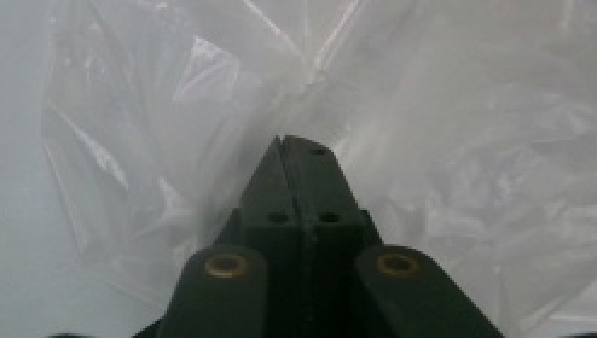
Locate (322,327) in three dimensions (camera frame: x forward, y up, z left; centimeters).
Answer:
(8.2, -2.4, -0.3)

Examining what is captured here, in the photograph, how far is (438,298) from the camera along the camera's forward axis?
6.8cm

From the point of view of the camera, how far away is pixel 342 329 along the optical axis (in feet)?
0.270

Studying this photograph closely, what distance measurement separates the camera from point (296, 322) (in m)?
0.081

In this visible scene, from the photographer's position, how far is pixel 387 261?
3.02 inches

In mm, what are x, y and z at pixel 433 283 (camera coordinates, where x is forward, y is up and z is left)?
(71, -15, -17)

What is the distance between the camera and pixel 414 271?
0.074 meters

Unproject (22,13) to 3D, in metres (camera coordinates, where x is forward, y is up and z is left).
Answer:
(0.116, 0.037, 0.065)

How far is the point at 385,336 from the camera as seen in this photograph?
0.212ft

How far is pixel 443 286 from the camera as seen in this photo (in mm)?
71

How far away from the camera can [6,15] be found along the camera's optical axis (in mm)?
114

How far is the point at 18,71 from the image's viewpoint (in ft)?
0.365
